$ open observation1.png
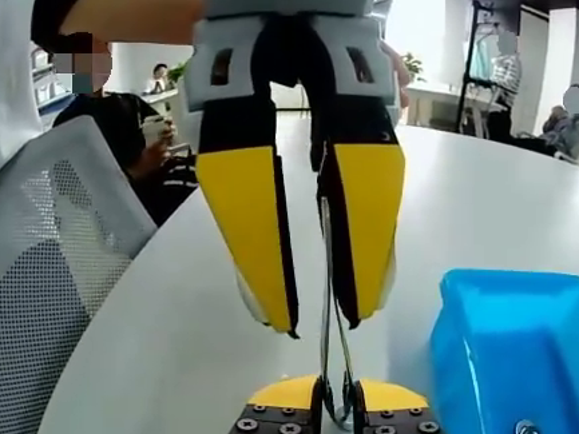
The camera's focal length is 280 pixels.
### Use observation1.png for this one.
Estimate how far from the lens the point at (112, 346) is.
approx. 160 mm

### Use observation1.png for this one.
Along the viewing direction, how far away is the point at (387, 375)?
approx. 134 mm

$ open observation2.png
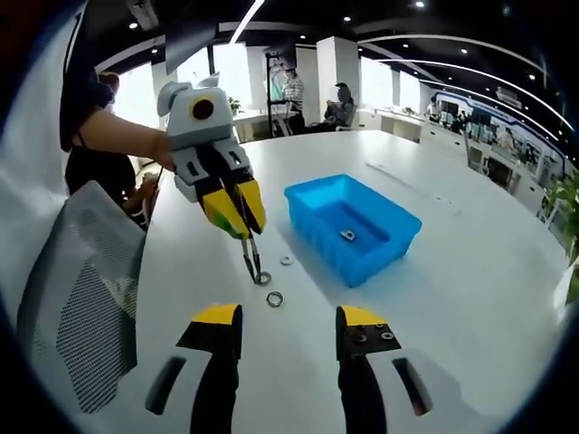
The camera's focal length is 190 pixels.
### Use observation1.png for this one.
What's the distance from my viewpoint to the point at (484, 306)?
approx. 130 mm

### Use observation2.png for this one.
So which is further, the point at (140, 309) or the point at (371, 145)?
the point at (371, 145)

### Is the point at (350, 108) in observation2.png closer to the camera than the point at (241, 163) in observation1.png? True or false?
false

